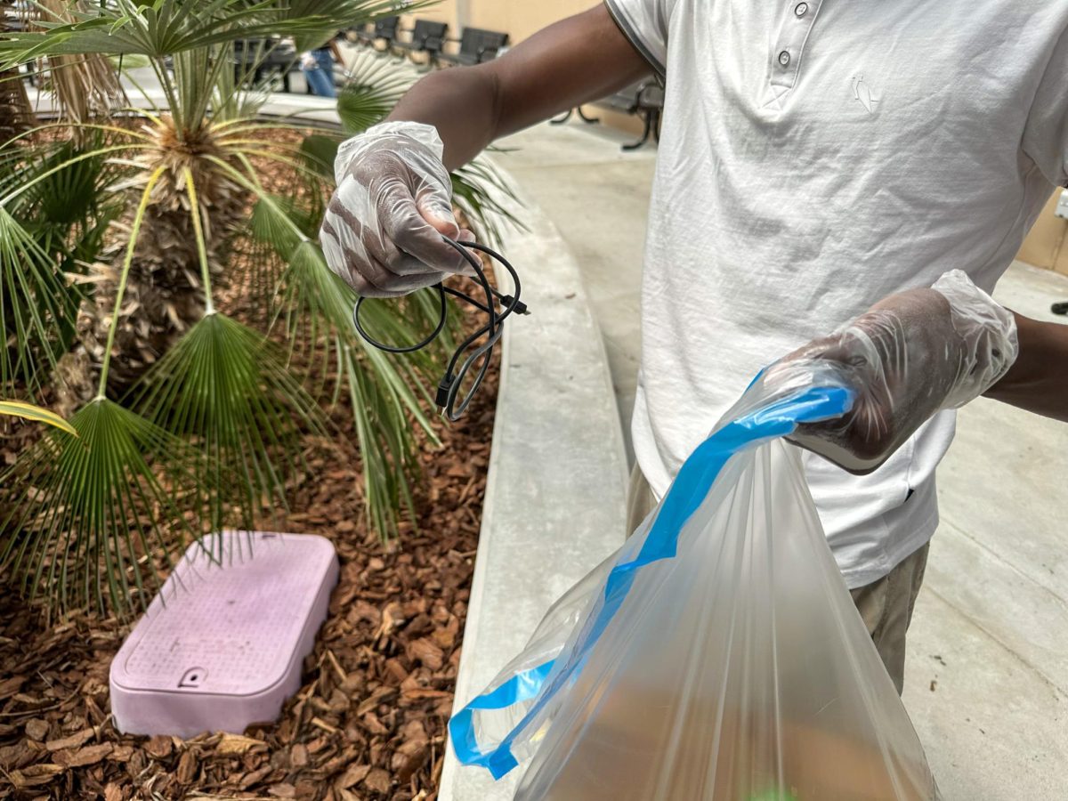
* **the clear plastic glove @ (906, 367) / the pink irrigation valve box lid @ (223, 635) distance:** 118.8 cm
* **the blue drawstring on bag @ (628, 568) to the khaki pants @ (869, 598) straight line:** 33.9 cm
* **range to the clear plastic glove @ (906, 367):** 83.9 cm
